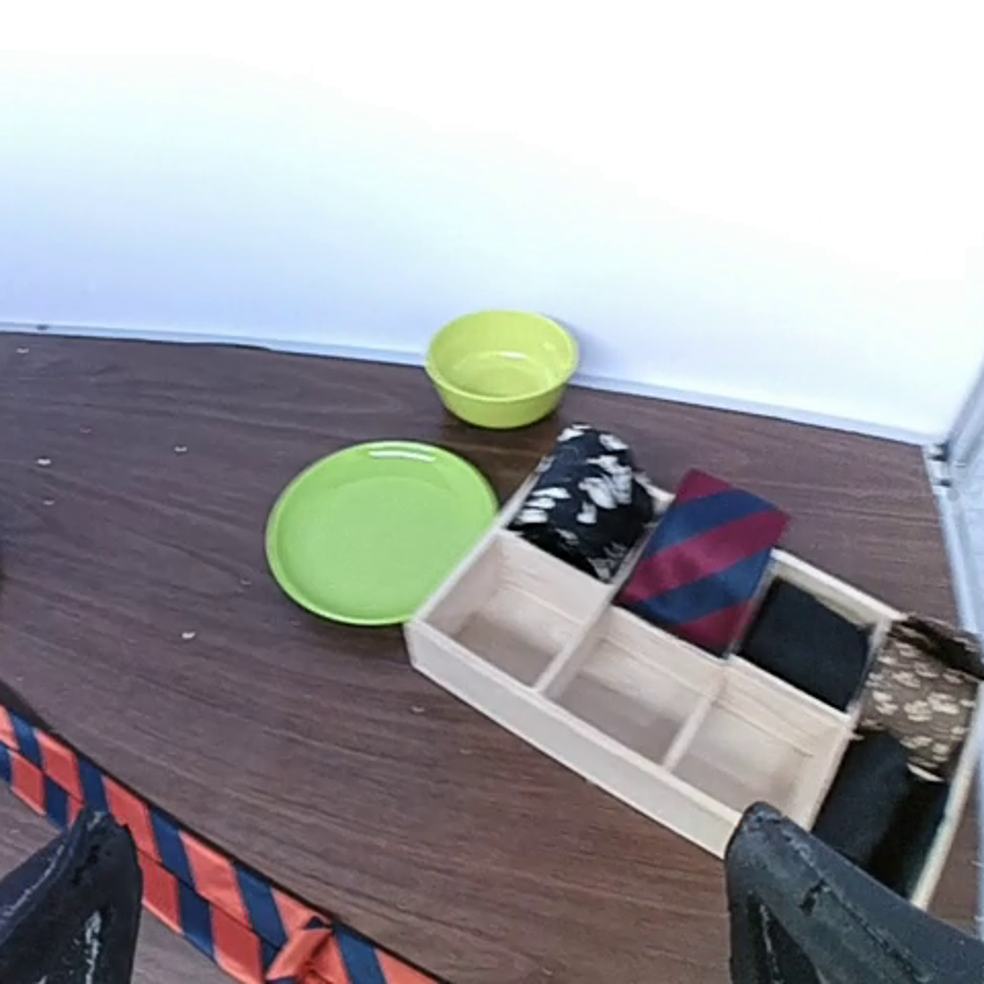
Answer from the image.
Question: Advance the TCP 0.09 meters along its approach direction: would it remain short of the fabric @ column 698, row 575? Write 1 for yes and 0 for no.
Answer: 1

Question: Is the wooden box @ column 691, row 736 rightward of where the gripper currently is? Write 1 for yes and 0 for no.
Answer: 1

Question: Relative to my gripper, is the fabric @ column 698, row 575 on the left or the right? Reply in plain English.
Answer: Relative to the gripper, the fabric @ column 698, row 575 is on the right.

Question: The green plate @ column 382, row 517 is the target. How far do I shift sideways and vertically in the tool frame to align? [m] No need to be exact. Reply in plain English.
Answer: The in-plane displacement from the gripper axis to the green plate @ column 382, row 517 amounts to 0.03 meters to the left and 0.12 meters down.

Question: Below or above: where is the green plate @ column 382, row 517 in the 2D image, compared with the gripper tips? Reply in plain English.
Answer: In the 2D image, the green plate @ column 382, row 517 is above the gripper tips.

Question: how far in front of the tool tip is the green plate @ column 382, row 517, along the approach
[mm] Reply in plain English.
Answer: The green plate @ column 382, row 517 lies ahead of the gripper tips, along the gripper axis, by 364 millimeters.

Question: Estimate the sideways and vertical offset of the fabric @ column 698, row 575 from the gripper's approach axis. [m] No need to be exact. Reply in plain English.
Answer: The sideways and vertical offset from the gripper's axis to the fabric @ column 698, row 575 is 0.14 meters to the right and 0.08 meters down.

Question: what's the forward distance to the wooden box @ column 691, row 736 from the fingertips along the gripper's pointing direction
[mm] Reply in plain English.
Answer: Measured along the approach axis, the fingertips are short of the wooden box @ column 691, row 736 by 183 millimeters.

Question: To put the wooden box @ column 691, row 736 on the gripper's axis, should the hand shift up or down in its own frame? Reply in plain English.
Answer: For pointing at the wooden box @ column 691, row 736, the required vertical shift in the tool frame is down.

